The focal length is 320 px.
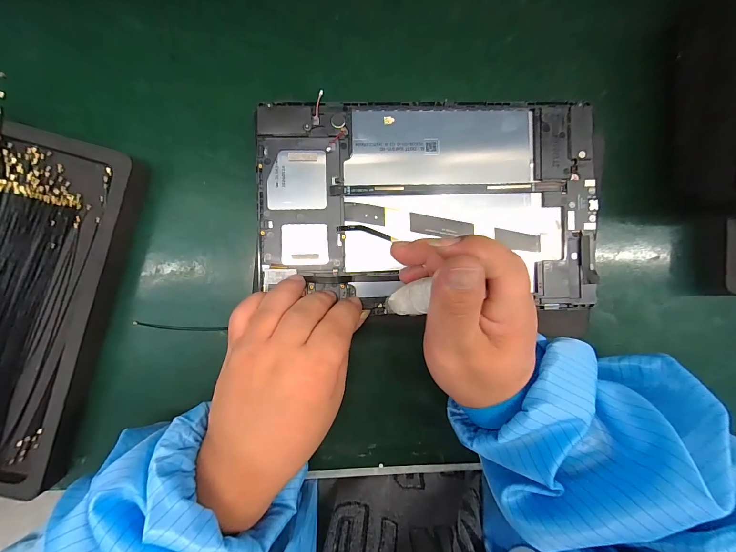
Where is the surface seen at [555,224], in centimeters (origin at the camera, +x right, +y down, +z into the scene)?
(13.6, -3.8, 23.0)

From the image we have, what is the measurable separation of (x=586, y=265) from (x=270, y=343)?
22.4cm

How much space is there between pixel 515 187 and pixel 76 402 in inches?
13.79

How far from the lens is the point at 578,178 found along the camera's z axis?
0.753 ft

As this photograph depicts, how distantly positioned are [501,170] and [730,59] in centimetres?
15.1

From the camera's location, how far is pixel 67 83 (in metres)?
0.23

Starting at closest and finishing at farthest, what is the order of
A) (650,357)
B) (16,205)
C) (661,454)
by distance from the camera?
(661,454) → (650,357) → (16,205)

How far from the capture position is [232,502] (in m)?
0.16

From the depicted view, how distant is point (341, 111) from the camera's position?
22.0cm

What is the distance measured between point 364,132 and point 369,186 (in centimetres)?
3.8

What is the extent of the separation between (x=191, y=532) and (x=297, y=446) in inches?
2.15

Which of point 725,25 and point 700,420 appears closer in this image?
point 700,420

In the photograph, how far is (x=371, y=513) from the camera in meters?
0.22

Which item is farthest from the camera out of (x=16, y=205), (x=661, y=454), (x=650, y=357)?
(x=16, y=205)

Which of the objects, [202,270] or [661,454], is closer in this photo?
[661,454]

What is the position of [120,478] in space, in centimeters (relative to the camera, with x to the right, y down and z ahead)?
(-11.5, 9.4, 14.7)

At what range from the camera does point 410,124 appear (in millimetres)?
225

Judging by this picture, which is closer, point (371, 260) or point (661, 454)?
point (661, 454)

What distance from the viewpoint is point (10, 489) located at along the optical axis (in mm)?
215

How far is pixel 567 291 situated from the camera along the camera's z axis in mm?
228

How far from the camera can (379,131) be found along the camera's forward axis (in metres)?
0.22

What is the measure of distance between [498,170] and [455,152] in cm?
3.4

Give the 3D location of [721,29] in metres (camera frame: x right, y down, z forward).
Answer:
(0.235, -0.164, 0.210)
